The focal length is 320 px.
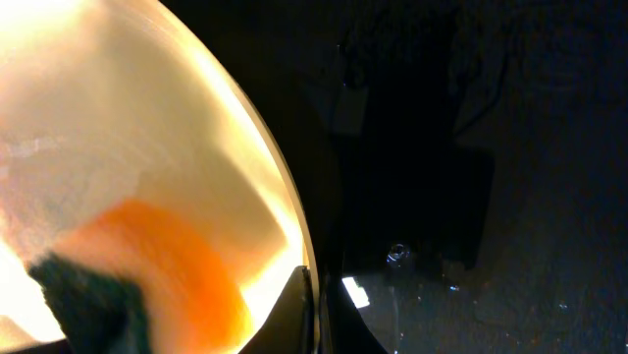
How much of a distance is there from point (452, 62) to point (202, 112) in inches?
2.80

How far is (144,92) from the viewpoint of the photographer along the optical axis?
0.101 metres

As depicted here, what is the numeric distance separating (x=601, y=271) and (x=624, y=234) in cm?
1.1

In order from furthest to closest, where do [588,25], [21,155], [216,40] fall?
[21,155]
[216,40]
[588,25]

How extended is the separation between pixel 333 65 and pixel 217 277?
0.081 metres

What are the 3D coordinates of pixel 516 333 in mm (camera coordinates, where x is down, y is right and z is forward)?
(47, 61, 93)

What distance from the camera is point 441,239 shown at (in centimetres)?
9.0

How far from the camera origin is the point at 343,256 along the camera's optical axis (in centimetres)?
9.8

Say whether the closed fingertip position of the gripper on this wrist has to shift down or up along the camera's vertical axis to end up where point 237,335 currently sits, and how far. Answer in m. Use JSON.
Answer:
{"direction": "down", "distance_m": 0.023}

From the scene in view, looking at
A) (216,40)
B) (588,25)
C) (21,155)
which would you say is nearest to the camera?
(588,25)

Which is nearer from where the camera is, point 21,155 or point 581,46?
point 581,46

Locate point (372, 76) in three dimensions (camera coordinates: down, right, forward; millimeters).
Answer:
(-26, 16, 82)

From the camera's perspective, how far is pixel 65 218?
0.408 ft

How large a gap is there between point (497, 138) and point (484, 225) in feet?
0.079

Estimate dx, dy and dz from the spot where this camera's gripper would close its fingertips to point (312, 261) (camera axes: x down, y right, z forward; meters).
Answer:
(-0.008, 0.001, 0.005)

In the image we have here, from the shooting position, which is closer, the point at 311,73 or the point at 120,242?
the point at 311,73

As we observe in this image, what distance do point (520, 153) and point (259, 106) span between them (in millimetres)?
69

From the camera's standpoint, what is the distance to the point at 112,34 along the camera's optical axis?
0.097 m

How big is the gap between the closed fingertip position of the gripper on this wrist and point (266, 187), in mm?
34

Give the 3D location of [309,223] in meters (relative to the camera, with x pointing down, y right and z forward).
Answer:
(0.015, 0.000, 0.097)

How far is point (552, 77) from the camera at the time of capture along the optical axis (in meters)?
0.072

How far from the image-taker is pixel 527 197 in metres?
0.081

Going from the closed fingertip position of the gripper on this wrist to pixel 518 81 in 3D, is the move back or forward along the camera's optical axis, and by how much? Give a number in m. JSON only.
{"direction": "back", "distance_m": 0.021}

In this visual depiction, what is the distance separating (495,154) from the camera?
0.263 ft

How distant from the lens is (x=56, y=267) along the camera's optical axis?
0.134 m

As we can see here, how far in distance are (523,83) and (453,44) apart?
0.019 m

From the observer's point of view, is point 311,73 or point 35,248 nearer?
point 311,73
